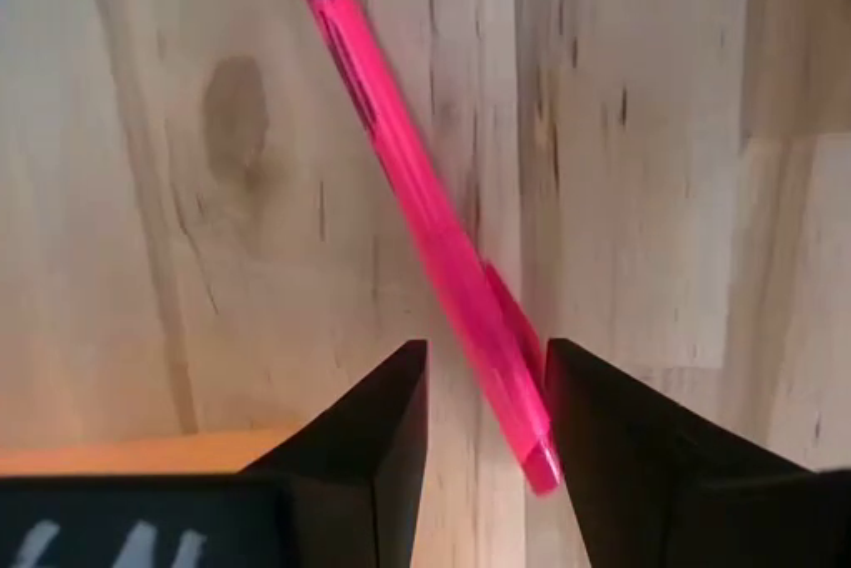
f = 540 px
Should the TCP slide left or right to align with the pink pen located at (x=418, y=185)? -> Confirmed: left.
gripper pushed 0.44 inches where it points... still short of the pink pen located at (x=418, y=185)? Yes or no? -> yes
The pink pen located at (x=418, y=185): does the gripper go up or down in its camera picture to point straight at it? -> It has to go up to point at the pink pen located at (x=418, y=185).
